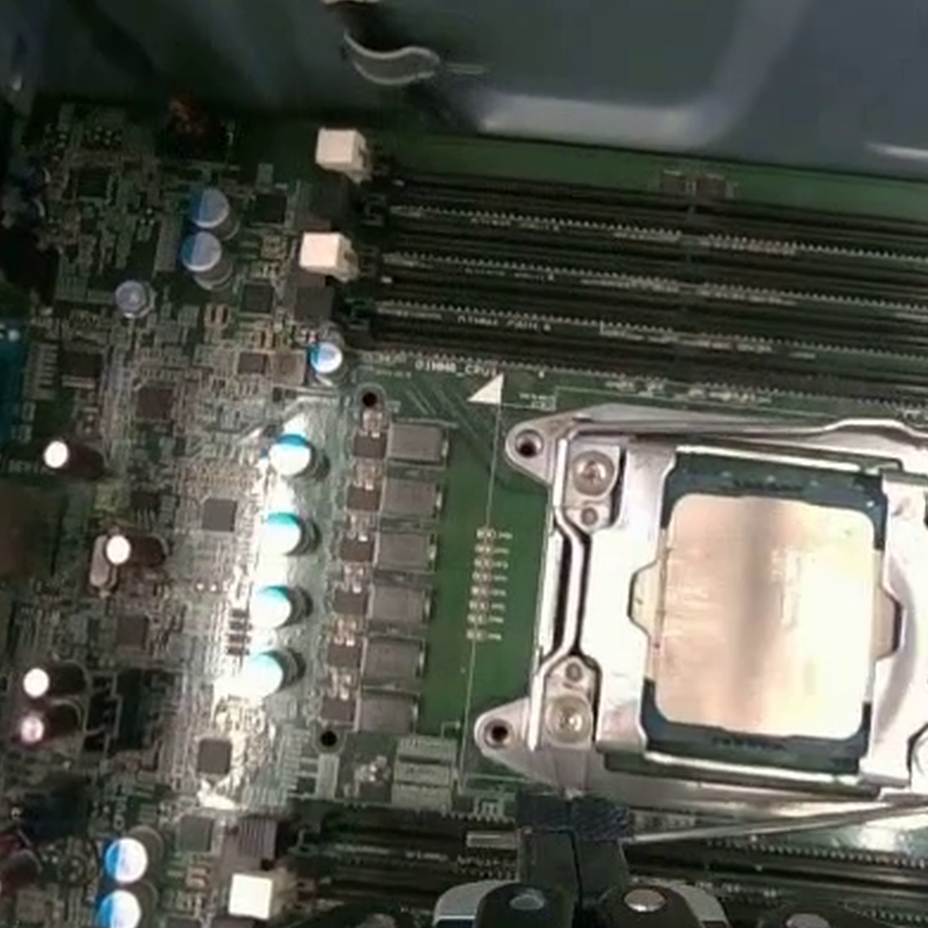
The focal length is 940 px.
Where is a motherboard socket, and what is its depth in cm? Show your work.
Position in the image: (573, 608)
Opposite edges: (739, 835), (762, 422)
Size in the image = sqrt((762 - 739)^2 + (835 - 422)^2) = 414 px
Physical size: about 7.9 cm
Distance from the camera = focal length * physical size / size in the image = 940 * 7.9 / 414 = 17.9 cm
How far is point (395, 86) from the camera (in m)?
0.181
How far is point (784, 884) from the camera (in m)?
0.176
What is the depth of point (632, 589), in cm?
17.8
